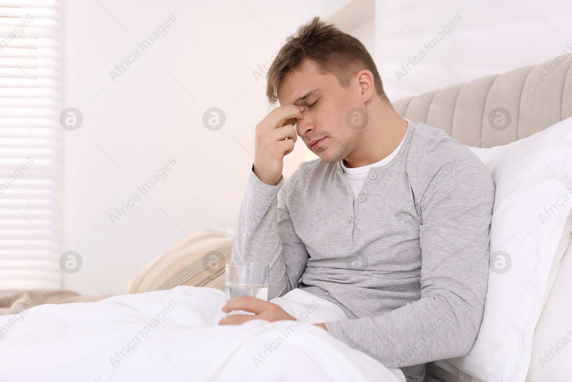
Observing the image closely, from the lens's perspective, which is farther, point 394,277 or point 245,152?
point 245,152

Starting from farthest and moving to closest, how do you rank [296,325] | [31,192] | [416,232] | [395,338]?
[31,192] > [416,232] > [395,338] > [296,325]

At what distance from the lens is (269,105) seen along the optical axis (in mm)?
1370

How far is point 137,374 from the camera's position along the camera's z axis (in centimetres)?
62

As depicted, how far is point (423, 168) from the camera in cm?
98

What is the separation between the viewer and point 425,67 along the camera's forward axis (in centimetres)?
204

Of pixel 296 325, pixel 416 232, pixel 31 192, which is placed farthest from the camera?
pixel 31 192

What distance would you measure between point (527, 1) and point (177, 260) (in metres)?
1.53

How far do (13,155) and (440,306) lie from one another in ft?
9.26

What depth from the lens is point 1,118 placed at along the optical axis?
2.72 meters

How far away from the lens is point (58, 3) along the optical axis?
277cm

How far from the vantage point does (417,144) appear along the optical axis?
1.05 metres

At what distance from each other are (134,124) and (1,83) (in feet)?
2.73

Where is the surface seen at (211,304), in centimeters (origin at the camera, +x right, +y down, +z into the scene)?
(-17, 26, 97)

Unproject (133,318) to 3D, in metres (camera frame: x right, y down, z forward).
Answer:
(-0.31, 0.26, 0.87)

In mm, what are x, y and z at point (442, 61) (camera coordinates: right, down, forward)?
(687, -570, 1898)

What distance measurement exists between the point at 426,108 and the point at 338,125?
813 mm

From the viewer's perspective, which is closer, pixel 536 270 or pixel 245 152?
pixel 536 270

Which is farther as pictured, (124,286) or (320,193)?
(124,286)

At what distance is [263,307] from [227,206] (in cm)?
224

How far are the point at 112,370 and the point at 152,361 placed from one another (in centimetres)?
7

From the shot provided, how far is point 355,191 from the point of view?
1114 mm

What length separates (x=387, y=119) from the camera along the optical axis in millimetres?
1145
